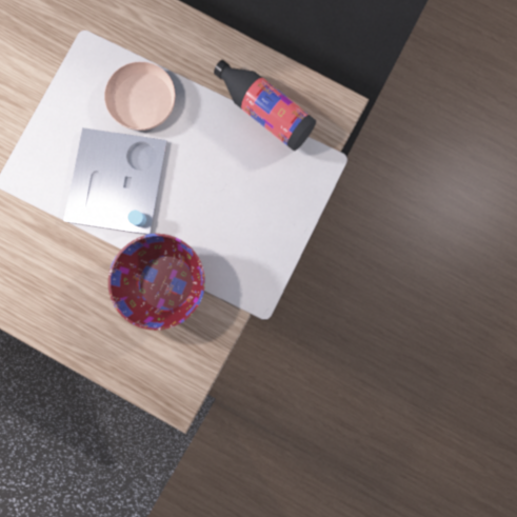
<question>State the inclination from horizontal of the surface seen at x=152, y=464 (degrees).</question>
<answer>Around 90°.</answer>
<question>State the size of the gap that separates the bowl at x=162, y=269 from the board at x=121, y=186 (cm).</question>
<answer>Around 3 centimetres.</answer>
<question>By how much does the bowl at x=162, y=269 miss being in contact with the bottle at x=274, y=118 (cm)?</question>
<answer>Around 25 centimetres.</answer>
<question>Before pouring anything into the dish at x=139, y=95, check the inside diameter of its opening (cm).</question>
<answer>Around 13 centimetres.</answer>
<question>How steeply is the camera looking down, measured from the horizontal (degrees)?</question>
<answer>Around 84°.</answer>
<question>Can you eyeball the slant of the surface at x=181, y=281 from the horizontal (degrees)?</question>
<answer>Around 0°.</answer>
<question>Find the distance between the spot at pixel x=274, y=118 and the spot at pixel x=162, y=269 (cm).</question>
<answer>Around 33 centimetres.</answer>
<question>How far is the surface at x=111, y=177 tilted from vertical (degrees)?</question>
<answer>Around 90°.</answer>
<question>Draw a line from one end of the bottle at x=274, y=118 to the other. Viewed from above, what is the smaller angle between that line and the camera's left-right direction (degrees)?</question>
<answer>Around 40°.</answer>
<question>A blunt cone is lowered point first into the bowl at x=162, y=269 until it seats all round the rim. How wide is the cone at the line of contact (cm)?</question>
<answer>Around 15 centimetres.</answer>
